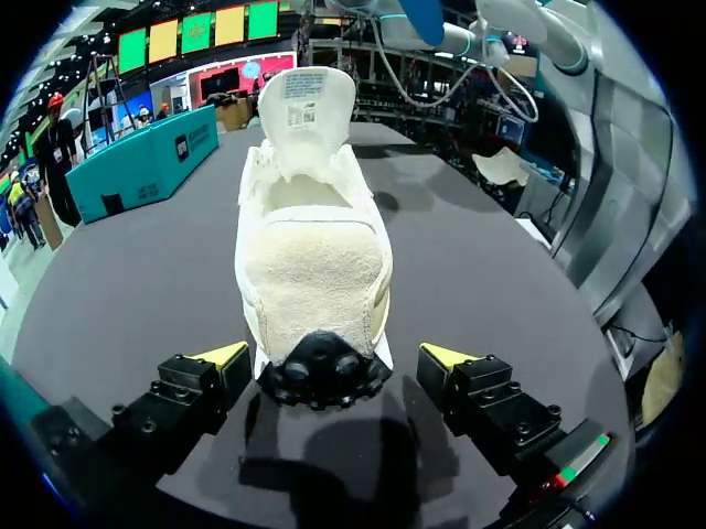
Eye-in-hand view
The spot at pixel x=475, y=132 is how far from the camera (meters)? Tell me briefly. 2.71 meters, roughly.
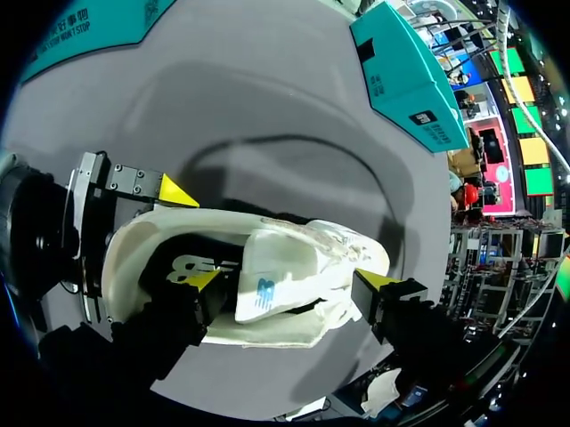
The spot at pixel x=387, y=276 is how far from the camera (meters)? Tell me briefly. 0.31 meters, roughly.
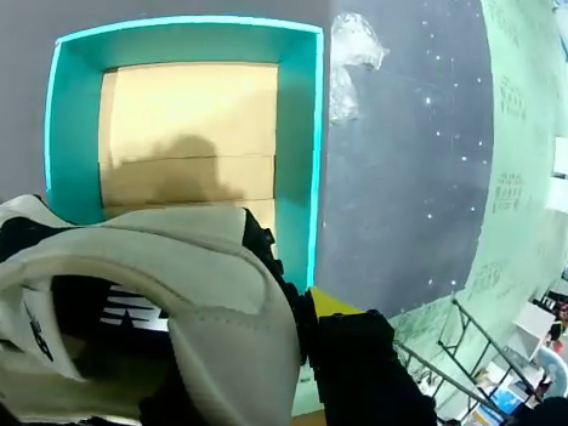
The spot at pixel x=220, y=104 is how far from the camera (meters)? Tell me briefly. 0.34 meters, roughly.
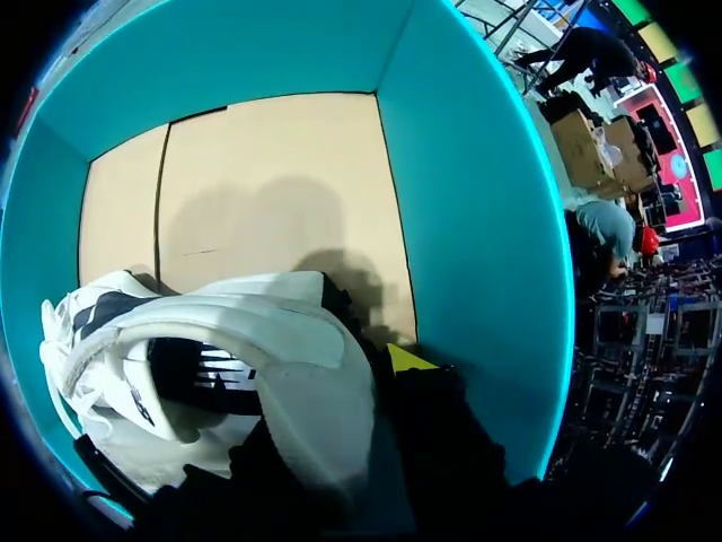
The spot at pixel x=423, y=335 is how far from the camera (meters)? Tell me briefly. 0.18 meters, roughly.
